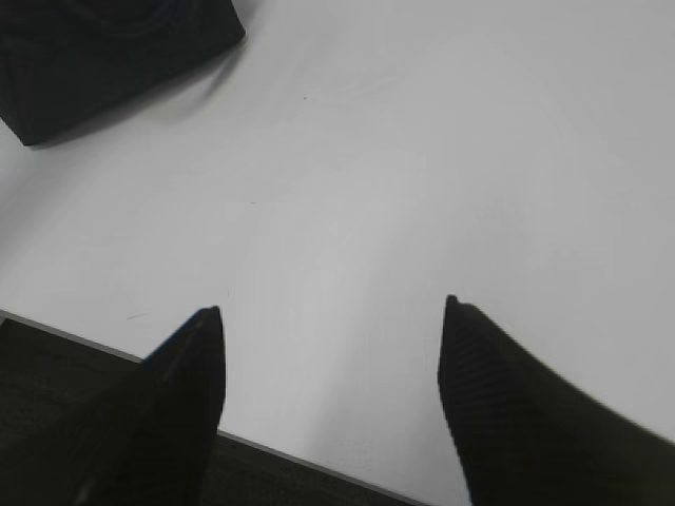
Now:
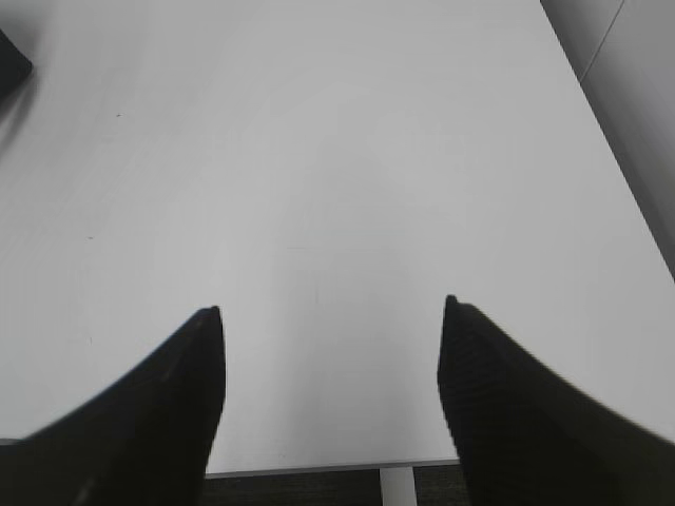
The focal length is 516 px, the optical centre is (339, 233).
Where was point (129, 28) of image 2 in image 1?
[336, 19]
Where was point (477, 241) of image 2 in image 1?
[632, 324]
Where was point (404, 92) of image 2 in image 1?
[592, 143]
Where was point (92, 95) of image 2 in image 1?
[287, 73]
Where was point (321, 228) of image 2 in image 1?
[465, 257]
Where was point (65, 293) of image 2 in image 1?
[218, 244]
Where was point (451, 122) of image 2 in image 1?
[637, 189]
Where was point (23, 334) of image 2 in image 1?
[174, 269]
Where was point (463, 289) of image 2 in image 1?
[602, 370]
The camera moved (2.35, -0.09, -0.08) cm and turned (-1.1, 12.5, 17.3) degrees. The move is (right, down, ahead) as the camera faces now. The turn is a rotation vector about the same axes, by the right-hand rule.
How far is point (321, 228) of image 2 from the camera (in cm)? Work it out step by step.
In image 1: (465, 257)
Lens distortion: small
Corrected for the turn = (465, 257) rotated by (1.1, -12.5, -17.3) degrees = (352, 226)
Shift in x = 352 - 321 = 31 px
Pixels from centre = 352 - 339 = 13 px
Depth = (focal length × move right - pixels from centre × move ahead) / shift = (516 × 2.35 - 13 × (-0.08)) / 31 = (1212.6 - (-1.04)) / 31 = 1213.64 / 31 = 39.1 cm
